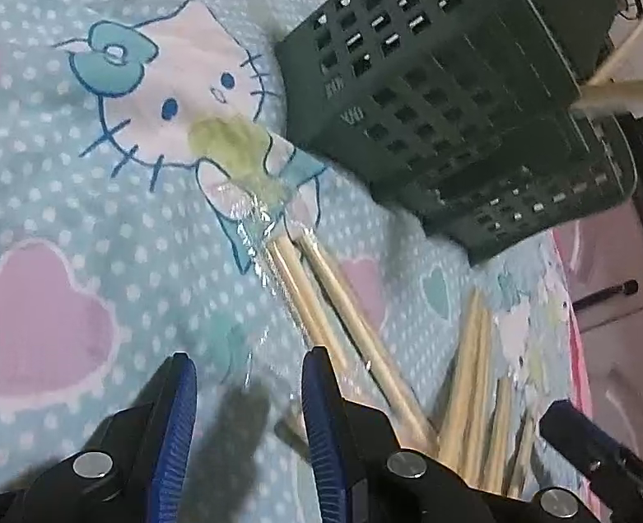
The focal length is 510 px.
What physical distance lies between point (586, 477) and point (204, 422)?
8.15 inches

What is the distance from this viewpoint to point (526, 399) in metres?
0.312

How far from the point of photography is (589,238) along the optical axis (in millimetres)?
656

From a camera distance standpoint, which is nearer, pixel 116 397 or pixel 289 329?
pixel 116 397

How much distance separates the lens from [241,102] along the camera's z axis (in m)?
0.176

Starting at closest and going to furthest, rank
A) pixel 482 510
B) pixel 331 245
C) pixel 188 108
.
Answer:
pixel 482 510 → pixel 188 108 → pixel 331 245

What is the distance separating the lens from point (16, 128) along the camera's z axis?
0.329 feet

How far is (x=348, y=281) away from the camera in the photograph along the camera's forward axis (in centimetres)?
18.7

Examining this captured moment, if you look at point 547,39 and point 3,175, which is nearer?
point 3,175

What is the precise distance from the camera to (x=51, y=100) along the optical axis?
0.363ft

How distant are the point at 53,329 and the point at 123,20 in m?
0.105

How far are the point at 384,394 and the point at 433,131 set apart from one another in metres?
0.105

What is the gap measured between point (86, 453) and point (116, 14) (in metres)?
0.133

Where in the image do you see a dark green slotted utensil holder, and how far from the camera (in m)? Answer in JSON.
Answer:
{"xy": [433, 90], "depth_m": 0.178}

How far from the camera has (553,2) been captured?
219mm

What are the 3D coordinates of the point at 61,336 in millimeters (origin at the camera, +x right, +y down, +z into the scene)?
(-54, 16, 95)

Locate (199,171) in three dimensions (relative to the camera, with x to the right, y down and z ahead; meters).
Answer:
(-0.036, -0.027, 0.146)

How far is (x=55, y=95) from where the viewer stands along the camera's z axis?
0.367 feet
